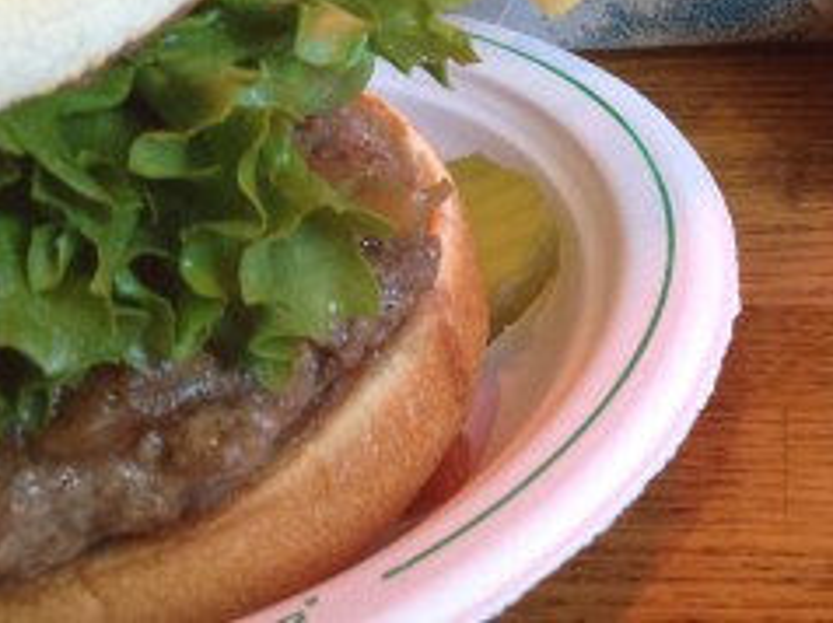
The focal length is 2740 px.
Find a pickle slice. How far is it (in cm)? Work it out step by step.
Location: (509, 236)
Opposite edges: (484, 155), (526, 309)
Size in the image = √((526 - 484)² + (309 - 155)²) = 160 px
Real size ≈ 2.5 cm
Distance = focal length × real size / size in the image = 2740 × 2.5 / 160 = 42.8 cm
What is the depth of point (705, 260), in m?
0.397
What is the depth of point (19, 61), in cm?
33.9
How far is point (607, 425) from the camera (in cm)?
36.6
